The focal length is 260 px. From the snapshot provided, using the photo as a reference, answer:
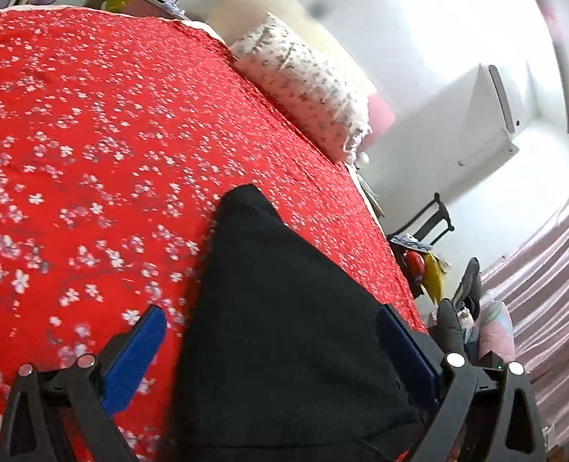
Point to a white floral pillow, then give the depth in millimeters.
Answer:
(305,87), 973 millimeters

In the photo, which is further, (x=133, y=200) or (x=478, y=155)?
(x=478, y=155)

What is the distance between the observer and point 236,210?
0.777 feet

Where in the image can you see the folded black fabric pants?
[289,339]

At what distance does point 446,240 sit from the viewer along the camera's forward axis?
2.18 m

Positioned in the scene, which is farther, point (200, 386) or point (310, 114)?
point (310, 114)

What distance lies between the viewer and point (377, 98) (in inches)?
65.25

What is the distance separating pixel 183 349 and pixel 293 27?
5.967ft

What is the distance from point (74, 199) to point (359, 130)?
4.039 feet

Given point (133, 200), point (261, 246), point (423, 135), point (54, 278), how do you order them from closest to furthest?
point (54, 278), point (133, 200), point (261, 246), point (423, 135)

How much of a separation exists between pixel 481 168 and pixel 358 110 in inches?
82.36

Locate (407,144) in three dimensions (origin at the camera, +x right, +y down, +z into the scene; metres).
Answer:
(1.077, -0.759, 1.953)

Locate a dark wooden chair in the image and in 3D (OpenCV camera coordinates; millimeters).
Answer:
(429,223), at (1243, -71, 1930)

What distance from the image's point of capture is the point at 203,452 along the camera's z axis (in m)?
0.08

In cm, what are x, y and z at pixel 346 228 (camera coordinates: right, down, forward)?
(16.1, -0.6, 65.1)

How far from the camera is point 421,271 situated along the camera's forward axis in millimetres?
1621

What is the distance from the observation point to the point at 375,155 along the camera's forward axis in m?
2.00

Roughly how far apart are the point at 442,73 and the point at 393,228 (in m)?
1.59

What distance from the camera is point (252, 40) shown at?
1.12 metres

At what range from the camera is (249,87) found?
868 mm
